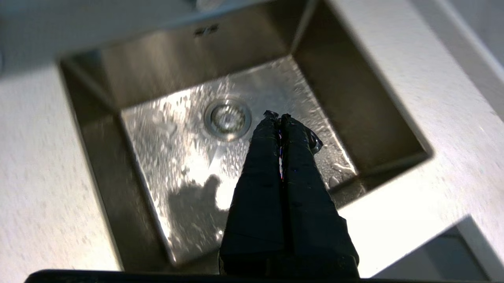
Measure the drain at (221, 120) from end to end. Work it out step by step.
Physical span ≈ 11.3 cm
Endpoints: (204, 120), (251, 120)
Span in pixels = 251 − 204 = 47 px
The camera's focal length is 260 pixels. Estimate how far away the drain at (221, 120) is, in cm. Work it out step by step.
Distance = focal length × physical span / span in pixels = 260 × 11.3 / 47 = 62.5 cm
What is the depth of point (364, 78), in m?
0.501
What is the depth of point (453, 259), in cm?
47.1
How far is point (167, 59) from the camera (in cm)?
50.6
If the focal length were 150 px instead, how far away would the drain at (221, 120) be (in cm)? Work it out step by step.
Distance = focal length × physical span / span in pixels = 150 × 11.3 / 47 = 36.1 cm
